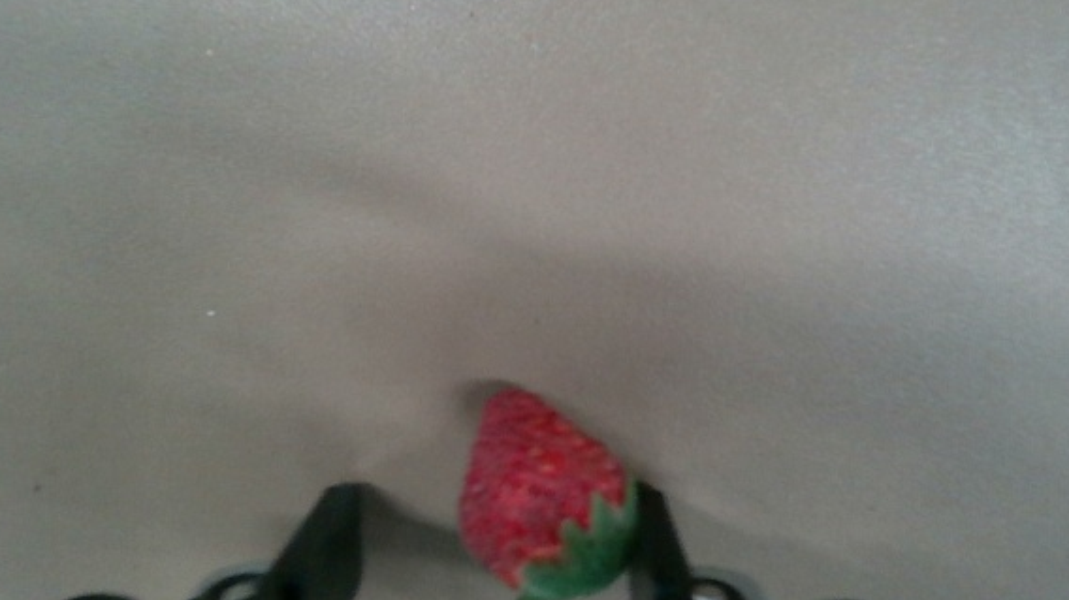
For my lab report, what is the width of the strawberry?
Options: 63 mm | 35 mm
35 mm

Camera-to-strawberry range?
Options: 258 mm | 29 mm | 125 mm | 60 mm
125 mm

